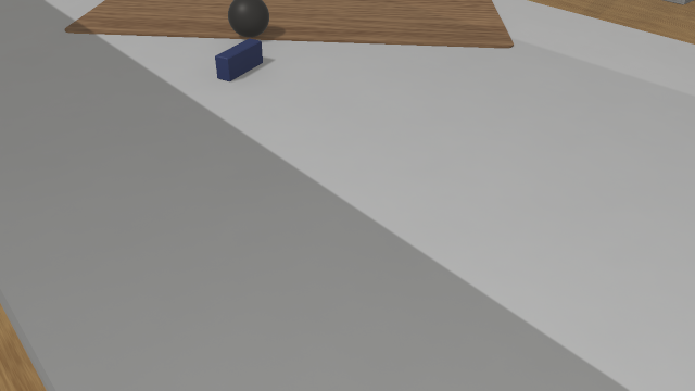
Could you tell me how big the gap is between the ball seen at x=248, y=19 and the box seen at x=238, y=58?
1.7 inches

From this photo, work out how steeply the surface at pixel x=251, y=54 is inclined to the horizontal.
90°

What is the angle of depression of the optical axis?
35°

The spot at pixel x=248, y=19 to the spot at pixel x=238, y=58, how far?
3.2 inches

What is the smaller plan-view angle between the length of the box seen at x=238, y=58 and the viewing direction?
27°

